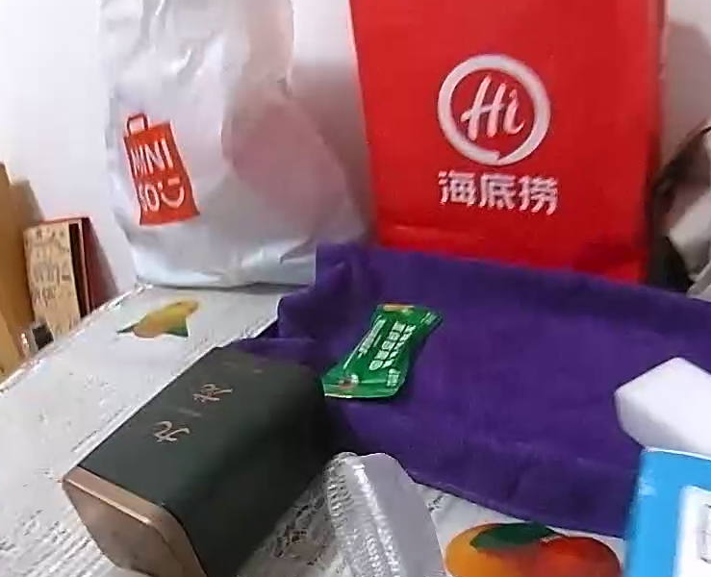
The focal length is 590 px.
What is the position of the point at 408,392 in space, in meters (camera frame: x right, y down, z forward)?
(0.033, 0.065, 0.366)

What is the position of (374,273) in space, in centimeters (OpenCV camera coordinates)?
(1.6, -1.2, 49.2)

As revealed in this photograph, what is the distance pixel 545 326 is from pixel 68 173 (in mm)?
765

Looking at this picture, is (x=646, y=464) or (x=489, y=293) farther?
(x=489, y=293)

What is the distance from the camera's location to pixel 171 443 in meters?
0.257

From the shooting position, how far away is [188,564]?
0.225 metres

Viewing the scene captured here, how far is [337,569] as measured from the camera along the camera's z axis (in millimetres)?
254

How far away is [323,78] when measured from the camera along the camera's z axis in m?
0.609

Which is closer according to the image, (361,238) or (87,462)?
(87,462)

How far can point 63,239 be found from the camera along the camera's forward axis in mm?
865

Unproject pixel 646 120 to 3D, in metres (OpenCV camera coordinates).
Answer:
(0.198, -0.130, 0.375)

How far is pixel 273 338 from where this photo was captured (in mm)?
409

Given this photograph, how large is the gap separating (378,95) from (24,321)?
2.575 ft

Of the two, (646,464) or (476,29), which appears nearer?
(646,464)

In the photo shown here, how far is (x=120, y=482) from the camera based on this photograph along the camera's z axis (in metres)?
0.238

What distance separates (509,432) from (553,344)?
10.6cm

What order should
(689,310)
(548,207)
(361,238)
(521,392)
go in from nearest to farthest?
(521,392) < (689,310) < (548,207) < (361,238)

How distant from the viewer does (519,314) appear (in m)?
0.439

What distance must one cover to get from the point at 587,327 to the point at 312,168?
26.3 cm

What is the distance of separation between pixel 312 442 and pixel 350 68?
0.427 meters

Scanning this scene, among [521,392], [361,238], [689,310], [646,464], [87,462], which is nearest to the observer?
[646,464]

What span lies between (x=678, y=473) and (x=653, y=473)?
1.1 cm

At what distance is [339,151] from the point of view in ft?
2.082
